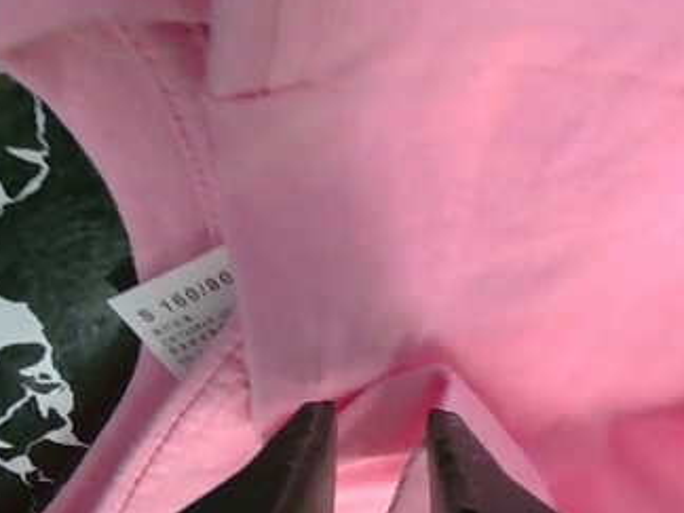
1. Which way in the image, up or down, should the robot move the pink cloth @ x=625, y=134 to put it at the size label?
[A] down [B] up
A
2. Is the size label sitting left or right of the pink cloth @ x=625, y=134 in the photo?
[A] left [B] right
A
